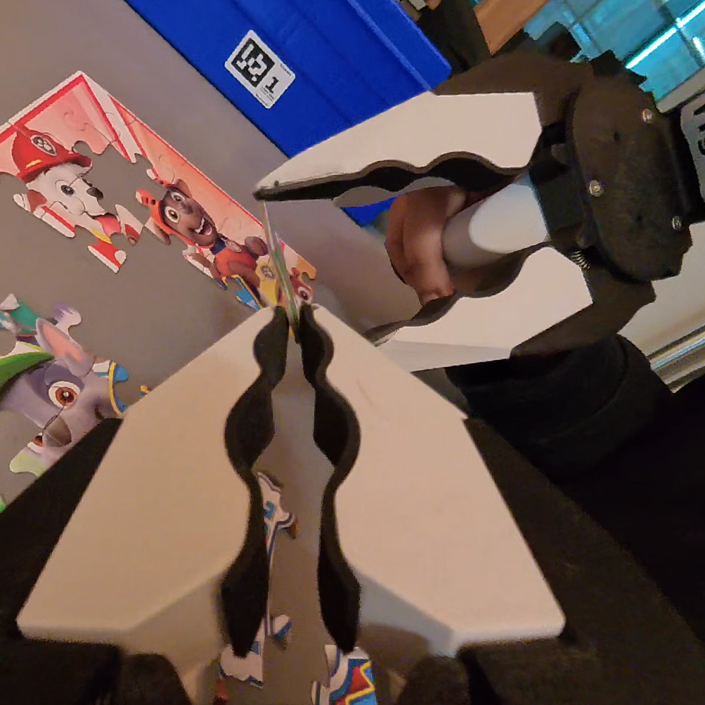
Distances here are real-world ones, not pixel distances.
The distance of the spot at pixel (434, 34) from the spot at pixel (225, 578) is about 101.9 inches.
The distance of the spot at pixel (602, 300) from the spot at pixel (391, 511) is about 6.0 inches.
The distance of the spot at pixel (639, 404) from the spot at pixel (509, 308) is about 8.5 inches.
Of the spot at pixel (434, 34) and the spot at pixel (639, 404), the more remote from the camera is the spot at pixel (434, 34).
